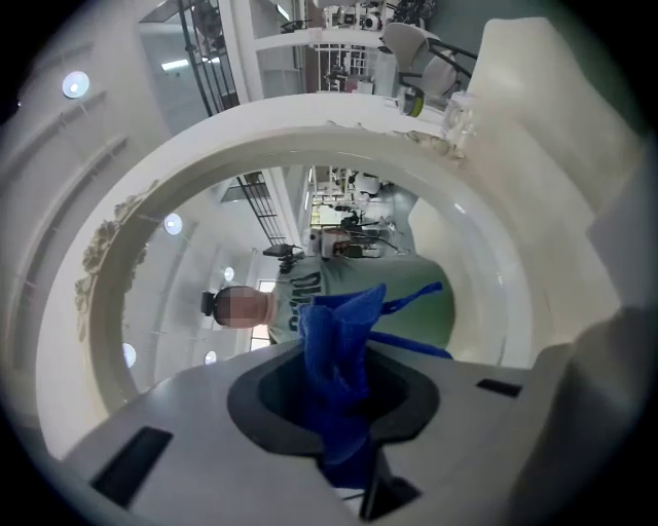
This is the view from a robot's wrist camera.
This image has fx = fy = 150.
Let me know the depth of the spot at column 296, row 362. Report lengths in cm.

Approx. 8.0 centimeters.

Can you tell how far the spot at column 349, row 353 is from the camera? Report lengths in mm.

Approx. 87 millimeters.

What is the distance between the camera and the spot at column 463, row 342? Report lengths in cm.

Approx. 33.8 centimeters.

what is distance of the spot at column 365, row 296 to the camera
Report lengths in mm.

Approx. 106 millimeters.

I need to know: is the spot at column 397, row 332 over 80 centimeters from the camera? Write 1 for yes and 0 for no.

0

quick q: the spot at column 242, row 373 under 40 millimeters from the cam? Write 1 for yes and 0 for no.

0

